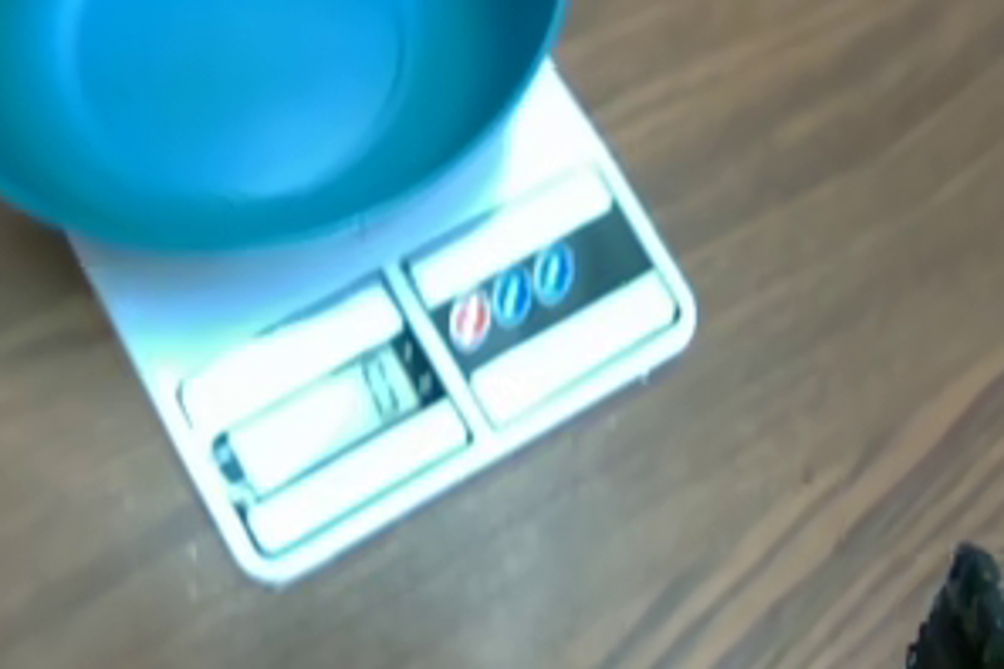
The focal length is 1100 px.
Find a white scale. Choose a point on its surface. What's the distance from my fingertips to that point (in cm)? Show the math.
Where the fingertips would meet: at (402, 634), depth ≈ 9.5 cm
White scale: at (360, 359), depth ≈ 31.4 cm
Ahead = object depth - fingertip depth = 31.4 - 9.5 = 21.9 cm
Right of the fingertips ≈ -1.4 cm
Down from the fingertips ≈ -0.1 cm
Distance = sqrt(ahead^2 + right^2 + down^2) = sqrt(21.9^2 + (-1.4)^2 + (-0.1)^2) = 21.9 cm
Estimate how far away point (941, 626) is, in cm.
9.6
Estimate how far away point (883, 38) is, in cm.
37.7
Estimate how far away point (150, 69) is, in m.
0.32
